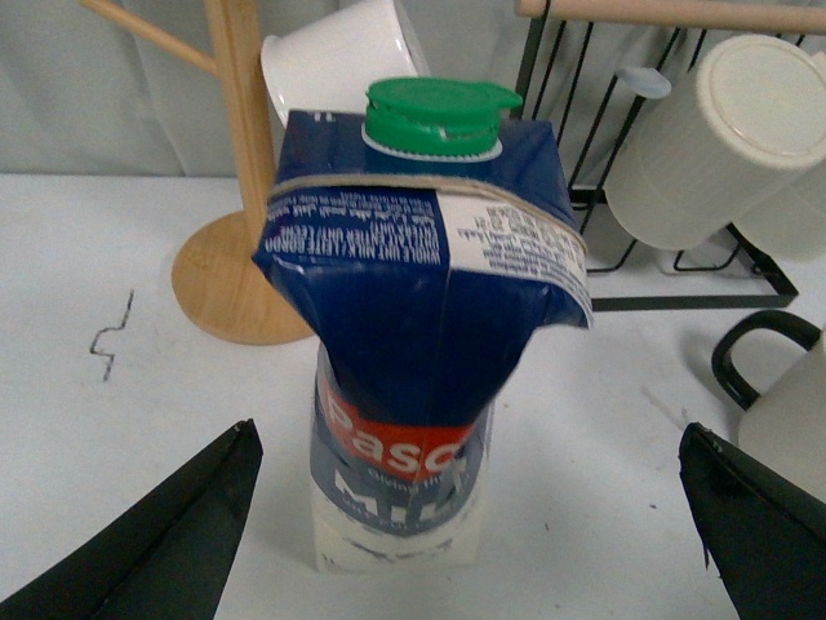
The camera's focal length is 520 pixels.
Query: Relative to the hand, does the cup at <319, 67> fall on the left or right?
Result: left
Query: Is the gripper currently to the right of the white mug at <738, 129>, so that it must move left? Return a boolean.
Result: false
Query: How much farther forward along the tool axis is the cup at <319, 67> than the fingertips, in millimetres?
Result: about 177 millimetres
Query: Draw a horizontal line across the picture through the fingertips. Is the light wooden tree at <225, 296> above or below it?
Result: above
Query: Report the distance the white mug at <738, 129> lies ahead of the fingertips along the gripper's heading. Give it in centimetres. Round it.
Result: about 17 centimetres
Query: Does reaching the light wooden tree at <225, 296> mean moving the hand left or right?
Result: left
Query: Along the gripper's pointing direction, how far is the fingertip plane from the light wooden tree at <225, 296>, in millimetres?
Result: about 207 millimetres
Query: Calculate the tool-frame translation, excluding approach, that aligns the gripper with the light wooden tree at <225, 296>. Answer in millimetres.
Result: left by 125 millimetres and down by 80 millimetres
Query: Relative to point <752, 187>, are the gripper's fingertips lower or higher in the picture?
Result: lower
